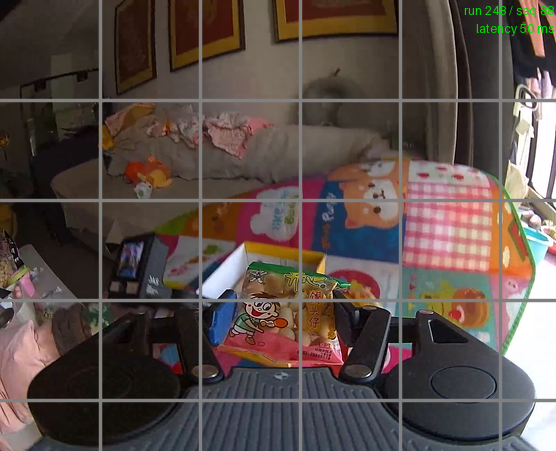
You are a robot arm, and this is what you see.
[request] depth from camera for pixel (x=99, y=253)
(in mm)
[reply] Roughly 1503mm
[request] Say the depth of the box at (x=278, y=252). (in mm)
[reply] Roughly 464mm
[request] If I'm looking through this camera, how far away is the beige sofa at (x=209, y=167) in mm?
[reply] Roughly 1444mm
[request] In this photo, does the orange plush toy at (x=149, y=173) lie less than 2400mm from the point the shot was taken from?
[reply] Yes
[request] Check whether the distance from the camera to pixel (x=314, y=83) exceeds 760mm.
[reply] Yes
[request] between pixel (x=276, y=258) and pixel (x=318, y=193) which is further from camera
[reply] Pixel (x=318, y=193)
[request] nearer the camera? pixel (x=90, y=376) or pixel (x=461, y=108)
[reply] Pixel (x=90, y=376)
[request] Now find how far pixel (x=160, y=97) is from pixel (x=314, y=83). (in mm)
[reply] Roughly 1285mm
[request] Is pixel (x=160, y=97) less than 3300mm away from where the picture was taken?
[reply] Yes
